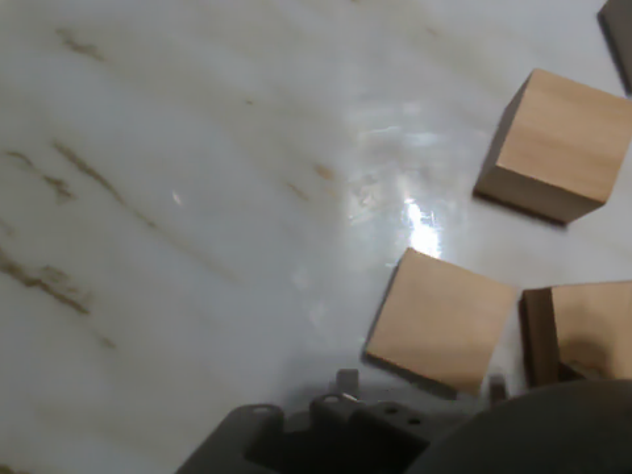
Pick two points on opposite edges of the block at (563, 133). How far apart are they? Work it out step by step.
Real size ~ 6.4 cm
Endpoints: (534, 213), (582, 85)
Apparent size = sqrt((582 - 534)**2 + (213 - 85)**2) = 137 px
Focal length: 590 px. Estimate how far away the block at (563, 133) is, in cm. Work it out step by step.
Distance from the camera = focal length * real size / apparent size = 590 * 6.4 / 137 = 27.6 cm
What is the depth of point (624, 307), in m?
0.248
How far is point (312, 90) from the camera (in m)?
0.315
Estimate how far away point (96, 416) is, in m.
0.293
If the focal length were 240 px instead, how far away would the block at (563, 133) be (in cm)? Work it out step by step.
Distance from the camera = focal length * real size / apparent size = 240 * 6.4 / 137 = 11.2 cm
